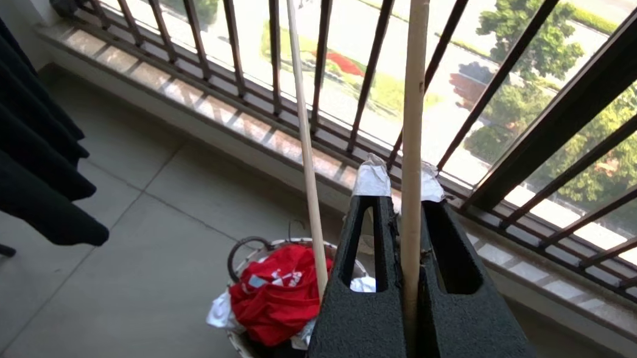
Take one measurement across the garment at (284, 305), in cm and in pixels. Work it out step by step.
Actual span ≈ 17.9 cm
Edges: (262, 261), (298, 331)
Span in pixels = √((298 − 262)² + (331 − 261)²) = 79 px
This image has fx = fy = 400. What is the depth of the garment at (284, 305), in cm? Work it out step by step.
Depth = focal length × actual span ÷ span in pixels = 400 × 17.9 ÷ 79 = 90.6 cm
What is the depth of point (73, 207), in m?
0.743
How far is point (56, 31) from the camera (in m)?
1.287
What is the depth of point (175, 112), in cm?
131.0
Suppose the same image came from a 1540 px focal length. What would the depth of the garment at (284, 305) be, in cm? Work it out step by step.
Depth = focal length × actual span ÷ span in pixels = 1540 × 17.9 ÷ 79 = 348.9 cm
